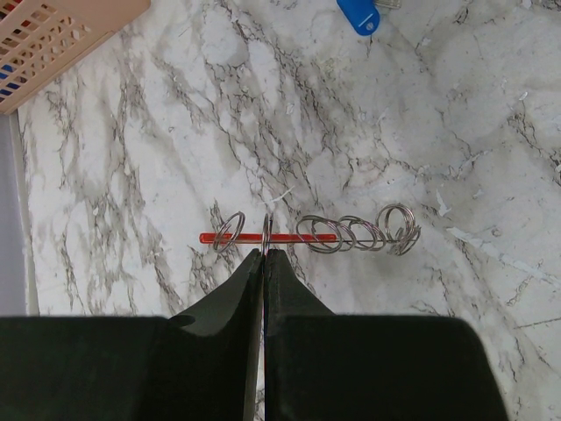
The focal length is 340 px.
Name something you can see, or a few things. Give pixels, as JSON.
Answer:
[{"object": "keyring", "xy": [308, 238]}]

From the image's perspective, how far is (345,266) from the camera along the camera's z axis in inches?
11.30

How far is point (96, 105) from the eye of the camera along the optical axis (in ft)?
1.439

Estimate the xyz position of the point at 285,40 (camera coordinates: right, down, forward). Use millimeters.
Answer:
(1, -164, 323)

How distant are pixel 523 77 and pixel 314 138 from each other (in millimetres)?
159

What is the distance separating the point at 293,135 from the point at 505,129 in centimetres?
16.6

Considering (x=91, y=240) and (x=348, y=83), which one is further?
(x=91, y=240)

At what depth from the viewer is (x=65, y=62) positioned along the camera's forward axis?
1.501 ft

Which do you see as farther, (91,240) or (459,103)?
(91,240)

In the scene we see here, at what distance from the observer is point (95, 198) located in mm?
430

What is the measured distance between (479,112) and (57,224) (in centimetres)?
50.7

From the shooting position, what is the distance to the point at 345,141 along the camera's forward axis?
0.959 ft

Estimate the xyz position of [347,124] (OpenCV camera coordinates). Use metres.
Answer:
(0.054, -0.077, 0.292)

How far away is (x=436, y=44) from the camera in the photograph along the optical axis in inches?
10.41

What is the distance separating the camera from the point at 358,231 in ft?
0.930

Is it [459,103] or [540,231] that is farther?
[459,103]

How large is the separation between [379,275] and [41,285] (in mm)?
462

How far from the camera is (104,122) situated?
430 millimetres
